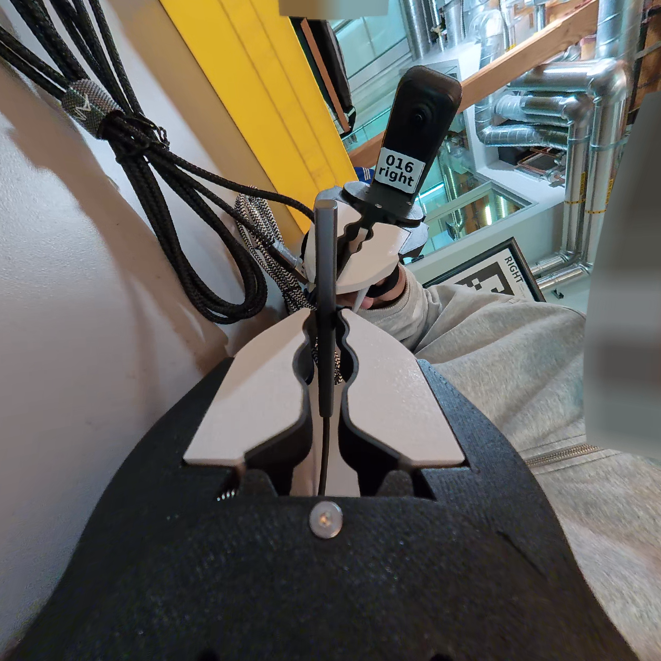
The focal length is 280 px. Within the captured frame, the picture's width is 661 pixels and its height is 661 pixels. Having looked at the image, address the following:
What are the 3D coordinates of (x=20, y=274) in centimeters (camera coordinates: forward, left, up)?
(8.2, 9.2, 1.6)

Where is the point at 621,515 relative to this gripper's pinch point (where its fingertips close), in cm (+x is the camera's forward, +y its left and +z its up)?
(9.4, -25.1, -16.8)

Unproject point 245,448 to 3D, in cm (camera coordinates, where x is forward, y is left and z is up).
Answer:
(6.6, 2.0, -2.8)

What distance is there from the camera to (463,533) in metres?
0.048

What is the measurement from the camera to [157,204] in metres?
0.127

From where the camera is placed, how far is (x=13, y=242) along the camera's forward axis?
84mm

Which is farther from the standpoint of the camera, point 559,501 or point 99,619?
point 559,501

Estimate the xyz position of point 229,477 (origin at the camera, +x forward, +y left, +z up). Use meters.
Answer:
(0.061, 0.022, -0.032)

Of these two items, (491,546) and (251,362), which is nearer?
(491,546)

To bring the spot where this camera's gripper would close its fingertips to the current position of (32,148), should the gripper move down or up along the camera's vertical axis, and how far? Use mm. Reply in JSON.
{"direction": "up", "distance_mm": 56}

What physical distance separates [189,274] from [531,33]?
4814 millimetres

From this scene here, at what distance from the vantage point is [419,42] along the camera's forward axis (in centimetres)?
454.9

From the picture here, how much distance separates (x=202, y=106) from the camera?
0.260 m

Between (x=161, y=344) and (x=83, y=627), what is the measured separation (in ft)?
0.302

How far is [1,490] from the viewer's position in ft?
0.206

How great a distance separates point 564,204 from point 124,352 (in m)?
3.562

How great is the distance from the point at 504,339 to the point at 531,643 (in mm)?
377

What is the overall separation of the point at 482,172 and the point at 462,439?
15.960ft

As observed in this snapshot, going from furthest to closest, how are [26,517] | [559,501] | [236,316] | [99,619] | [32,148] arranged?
[559,501], [236,316], [32,148], [26,517], [99,619]

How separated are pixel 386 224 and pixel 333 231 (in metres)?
0.113

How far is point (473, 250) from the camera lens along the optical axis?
3.043 meters

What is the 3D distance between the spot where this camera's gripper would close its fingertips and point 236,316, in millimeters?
51

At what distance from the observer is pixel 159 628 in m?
0.039

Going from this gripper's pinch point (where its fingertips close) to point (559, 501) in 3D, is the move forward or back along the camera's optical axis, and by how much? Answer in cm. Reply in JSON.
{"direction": "forward", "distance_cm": 11.6}

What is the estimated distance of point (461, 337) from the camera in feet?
1.244

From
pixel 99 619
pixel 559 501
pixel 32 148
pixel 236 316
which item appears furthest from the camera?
pixel 559 501
